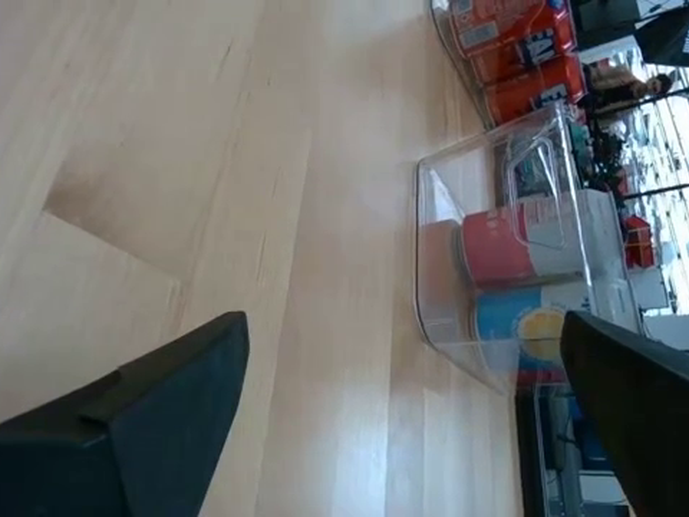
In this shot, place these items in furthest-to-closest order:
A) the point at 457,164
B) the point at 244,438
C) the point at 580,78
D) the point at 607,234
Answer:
the point at 580,78 → the point at 457,164 → the point at 607,234 → the point at 244,438

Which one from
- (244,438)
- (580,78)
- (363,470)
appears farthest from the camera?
(580,78)

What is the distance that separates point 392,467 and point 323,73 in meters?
0.211

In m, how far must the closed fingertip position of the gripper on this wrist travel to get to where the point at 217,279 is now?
0.079

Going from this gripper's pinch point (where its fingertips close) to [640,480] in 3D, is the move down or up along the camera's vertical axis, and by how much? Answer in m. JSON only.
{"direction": "down", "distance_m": 0.022}

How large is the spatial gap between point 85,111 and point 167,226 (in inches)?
1.51

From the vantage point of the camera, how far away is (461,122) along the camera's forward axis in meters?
0.501

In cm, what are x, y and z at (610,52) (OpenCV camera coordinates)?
(176.4, -136.3, 299.1)

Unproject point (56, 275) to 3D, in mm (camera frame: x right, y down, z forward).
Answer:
(-70, 4, 116)

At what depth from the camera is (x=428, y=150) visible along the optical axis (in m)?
0.386

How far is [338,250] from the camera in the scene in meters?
0.232

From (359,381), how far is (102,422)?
175 millimetres

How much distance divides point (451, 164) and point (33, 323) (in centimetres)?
32.4

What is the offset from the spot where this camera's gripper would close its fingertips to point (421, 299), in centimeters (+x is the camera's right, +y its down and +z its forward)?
(3.6, 0.8, 19.7)

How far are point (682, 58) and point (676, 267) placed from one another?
5.514ft

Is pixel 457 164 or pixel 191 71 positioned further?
pixel 457 164

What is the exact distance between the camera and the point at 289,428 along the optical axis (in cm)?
17.6

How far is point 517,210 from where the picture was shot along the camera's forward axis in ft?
1.215

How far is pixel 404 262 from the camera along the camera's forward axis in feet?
0.976

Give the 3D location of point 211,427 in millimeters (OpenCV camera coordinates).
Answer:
(-24, 31, 86)

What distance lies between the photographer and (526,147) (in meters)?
0.353

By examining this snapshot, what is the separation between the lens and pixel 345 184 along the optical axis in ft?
0.825

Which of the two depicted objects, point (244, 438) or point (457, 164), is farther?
point (457, 164)

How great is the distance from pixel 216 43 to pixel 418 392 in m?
0.212

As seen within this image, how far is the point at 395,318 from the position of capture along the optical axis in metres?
0.271

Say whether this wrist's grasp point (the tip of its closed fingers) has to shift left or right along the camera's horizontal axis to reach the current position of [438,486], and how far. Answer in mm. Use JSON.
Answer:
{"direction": "right", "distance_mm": 41}

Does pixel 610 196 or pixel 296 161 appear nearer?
pixel 296 161
